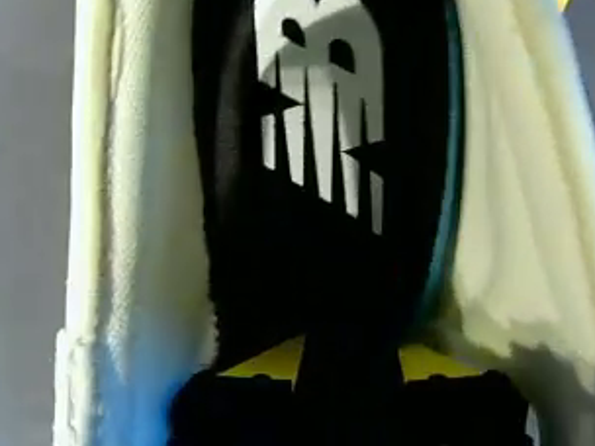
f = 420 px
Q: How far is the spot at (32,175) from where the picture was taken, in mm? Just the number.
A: 158
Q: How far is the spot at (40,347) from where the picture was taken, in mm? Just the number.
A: 173
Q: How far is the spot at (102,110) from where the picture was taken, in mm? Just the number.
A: 55
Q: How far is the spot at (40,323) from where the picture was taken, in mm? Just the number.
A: 170
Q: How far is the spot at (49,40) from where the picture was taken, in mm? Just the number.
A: 148
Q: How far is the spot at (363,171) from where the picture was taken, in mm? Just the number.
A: 96
